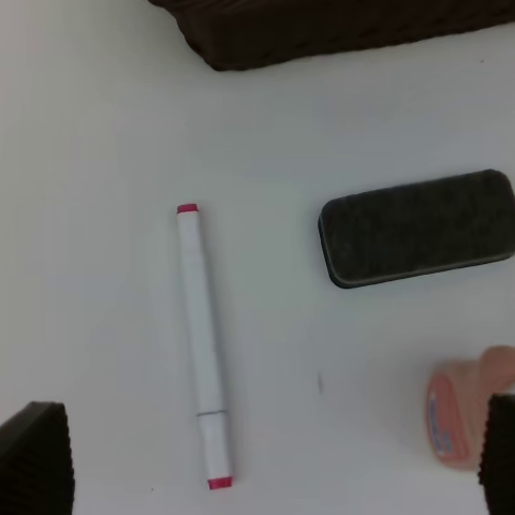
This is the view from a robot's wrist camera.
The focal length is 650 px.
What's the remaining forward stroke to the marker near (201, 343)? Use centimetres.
19.6
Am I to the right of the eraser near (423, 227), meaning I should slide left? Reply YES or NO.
NO
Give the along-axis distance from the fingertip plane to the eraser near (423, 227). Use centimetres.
23.4
